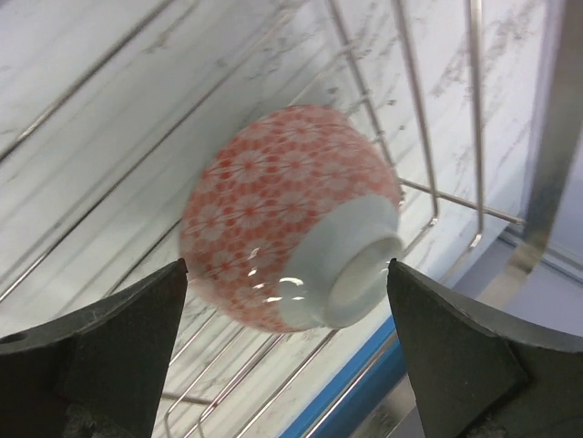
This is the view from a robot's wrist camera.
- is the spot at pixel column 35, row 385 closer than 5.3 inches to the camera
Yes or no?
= Yes
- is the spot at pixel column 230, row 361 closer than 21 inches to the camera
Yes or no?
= Yes
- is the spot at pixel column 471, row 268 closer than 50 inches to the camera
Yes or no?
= Yes
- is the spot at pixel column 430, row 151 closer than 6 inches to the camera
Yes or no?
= No
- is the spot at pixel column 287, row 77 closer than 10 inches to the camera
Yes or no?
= Yes
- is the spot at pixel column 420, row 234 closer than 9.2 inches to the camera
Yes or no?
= No
